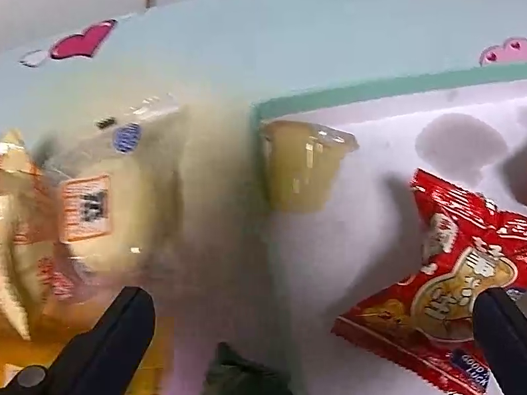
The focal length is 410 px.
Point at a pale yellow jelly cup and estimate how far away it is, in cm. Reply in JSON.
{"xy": [303, 155], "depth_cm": 18.2}
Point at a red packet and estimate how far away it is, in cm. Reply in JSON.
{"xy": [476, 247], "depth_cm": 14.5}
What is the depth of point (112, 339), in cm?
8.1
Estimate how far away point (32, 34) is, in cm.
30.6
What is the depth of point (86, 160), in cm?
17.5
